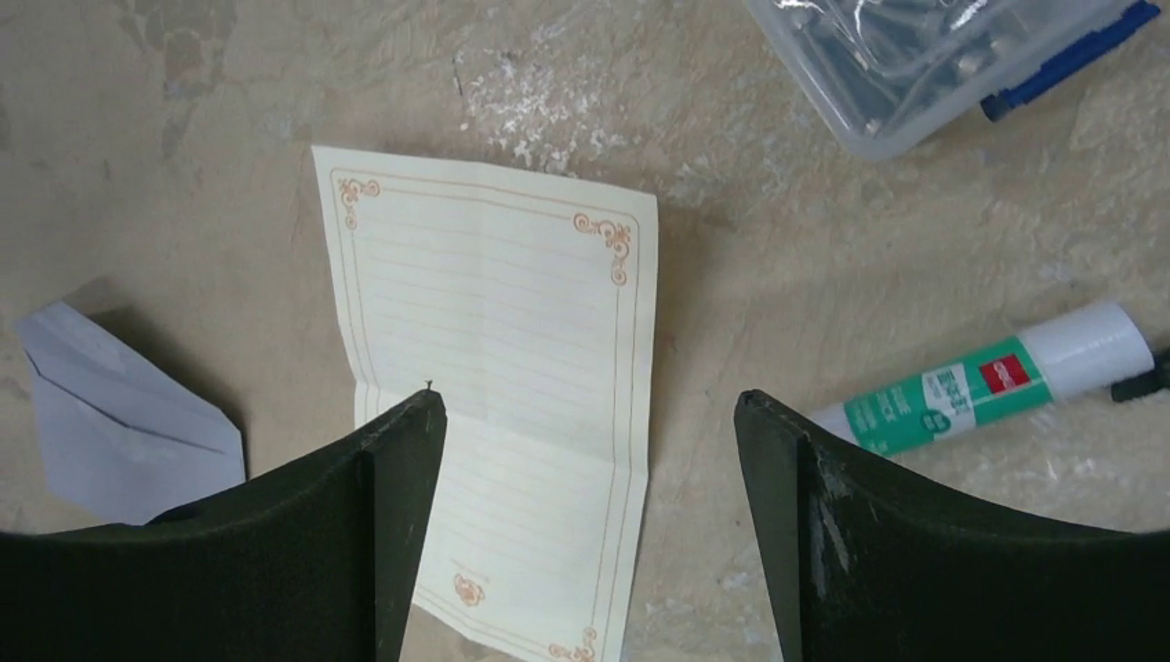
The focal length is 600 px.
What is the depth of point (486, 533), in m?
0.261
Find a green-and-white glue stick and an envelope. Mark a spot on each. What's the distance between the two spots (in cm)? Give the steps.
Green-and-white glue stick: at (1074, 355), depth ≈ 14.5 cm
Envelope: at (140, 444), depth ≈ 36.8 cm
Gap in the image plane ≈ 40.6 cm
Depth gap = 36.8 − 14.5 = 22.3 cm
Straight-line distance = √(gap in the image plane² + depth gap²) = √(40.6² + 22.3²) = 46.3 cm
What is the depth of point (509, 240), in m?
0.210
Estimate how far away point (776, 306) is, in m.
0.191
